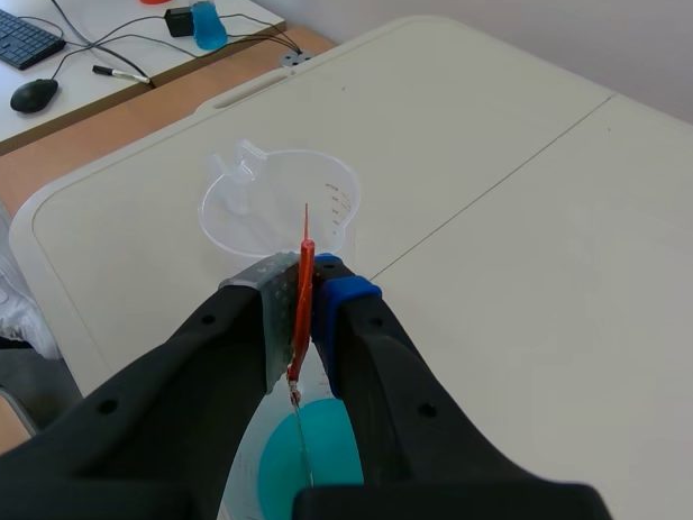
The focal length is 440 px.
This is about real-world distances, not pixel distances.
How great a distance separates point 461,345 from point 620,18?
487mm

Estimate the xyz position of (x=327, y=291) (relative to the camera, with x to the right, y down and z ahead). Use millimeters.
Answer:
(-5, 8, 106)

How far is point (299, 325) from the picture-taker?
0.386 ft

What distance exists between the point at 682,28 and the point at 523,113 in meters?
0.23

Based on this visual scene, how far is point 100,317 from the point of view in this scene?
0.32 metres

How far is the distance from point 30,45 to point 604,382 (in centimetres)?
121.0

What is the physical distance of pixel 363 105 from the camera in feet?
1.50

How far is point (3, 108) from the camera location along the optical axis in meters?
0.83

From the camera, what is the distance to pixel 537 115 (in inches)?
17.34

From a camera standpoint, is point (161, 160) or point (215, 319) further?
point (161, 160)

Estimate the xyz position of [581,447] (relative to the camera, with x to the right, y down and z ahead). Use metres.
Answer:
(0.139, 0.111, 0.257)

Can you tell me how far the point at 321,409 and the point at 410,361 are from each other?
178 millimetres

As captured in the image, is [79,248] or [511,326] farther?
[79,248]

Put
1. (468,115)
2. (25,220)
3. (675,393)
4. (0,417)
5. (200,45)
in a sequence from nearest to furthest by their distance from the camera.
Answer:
(675,393), (25,220), (468,115), (0,417), (200,45)

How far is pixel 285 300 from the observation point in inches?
4.57

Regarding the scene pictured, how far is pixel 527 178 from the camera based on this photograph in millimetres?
389

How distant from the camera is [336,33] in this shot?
0.93m

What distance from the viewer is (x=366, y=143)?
42.3 cm

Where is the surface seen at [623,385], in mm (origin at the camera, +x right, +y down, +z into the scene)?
(178, 81, 277)

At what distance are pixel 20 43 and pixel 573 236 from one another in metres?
1.17

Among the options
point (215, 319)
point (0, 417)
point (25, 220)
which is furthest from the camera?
point (0, 417)

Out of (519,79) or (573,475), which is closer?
(573,475)

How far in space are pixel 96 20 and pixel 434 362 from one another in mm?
1171
